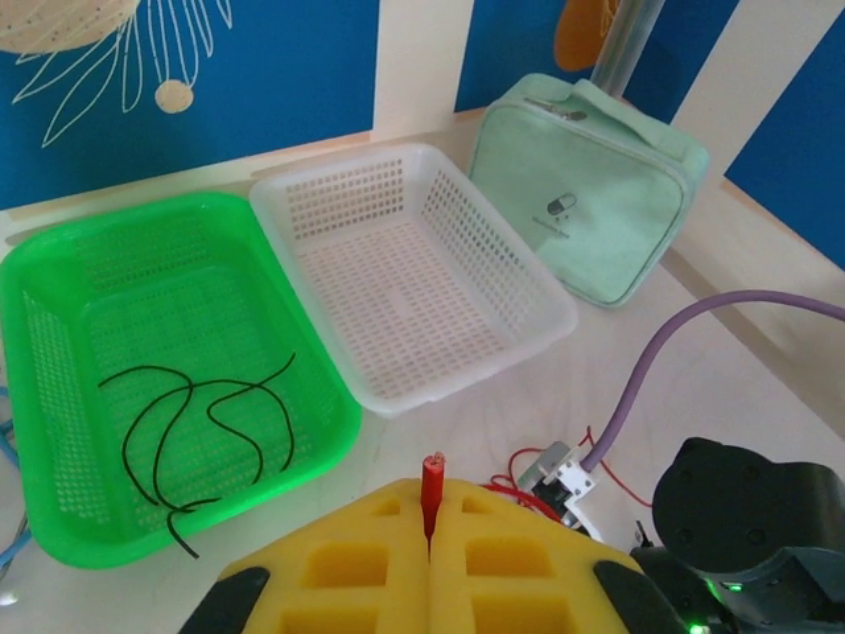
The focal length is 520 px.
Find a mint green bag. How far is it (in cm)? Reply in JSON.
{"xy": [590, 178], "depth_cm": 58.4}
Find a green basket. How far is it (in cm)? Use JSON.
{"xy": [174, 283], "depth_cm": 63.6}
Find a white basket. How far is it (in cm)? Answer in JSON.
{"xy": [420, 289], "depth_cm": 67.8}
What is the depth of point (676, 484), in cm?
23.5
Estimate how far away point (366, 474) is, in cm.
53.0
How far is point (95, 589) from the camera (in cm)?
44.0
